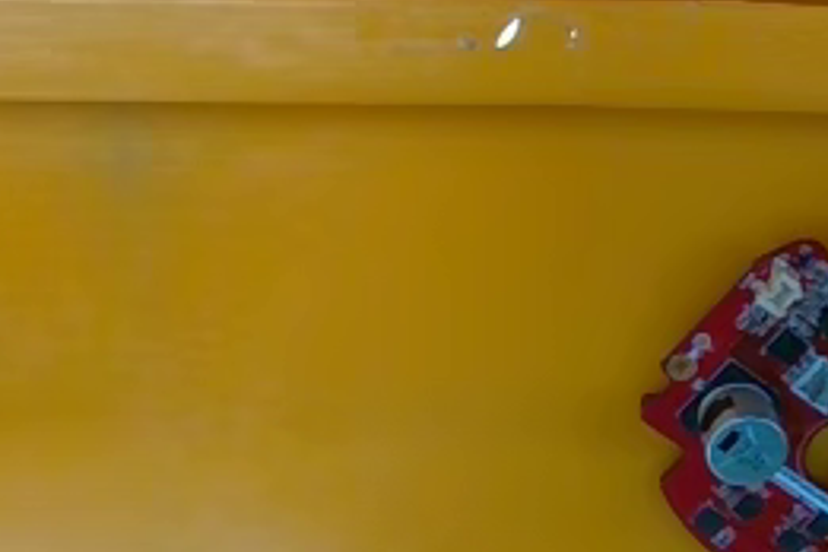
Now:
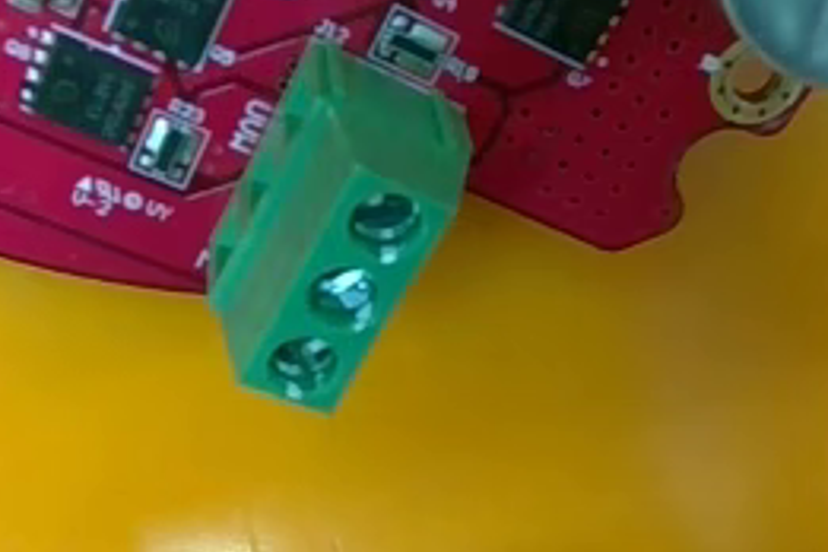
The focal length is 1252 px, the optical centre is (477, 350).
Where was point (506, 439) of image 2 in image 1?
out of view
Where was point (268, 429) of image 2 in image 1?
out of view
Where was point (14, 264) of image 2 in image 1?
out of view
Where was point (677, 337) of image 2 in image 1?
out of view
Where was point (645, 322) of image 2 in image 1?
out of view
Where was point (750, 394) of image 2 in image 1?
out of view
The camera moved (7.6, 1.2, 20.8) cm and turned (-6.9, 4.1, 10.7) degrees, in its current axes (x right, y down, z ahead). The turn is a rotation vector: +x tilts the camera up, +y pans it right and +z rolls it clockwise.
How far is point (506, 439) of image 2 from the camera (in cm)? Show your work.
In image 1: out of view, so can't triangulate
Depth by eye ≈ 9.4 cm
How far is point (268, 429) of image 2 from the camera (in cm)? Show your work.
In image 1: out of view, so can't triangulate
Depth by eye ≈ 9.0 cm
